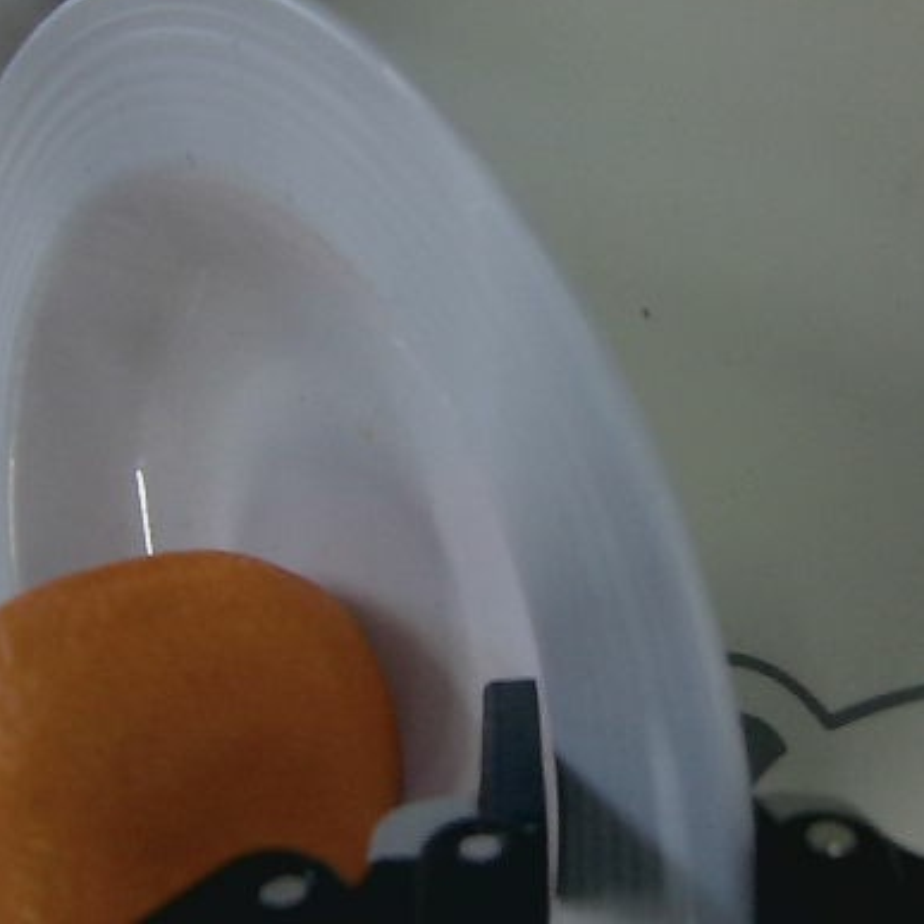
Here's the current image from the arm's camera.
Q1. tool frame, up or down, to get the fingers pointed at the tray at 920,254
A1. up

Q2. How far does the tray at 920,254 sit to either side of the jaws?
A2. right by 0.050 m

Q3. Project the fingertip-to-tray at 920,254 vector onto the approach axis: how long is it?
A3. roughly 0.009 m

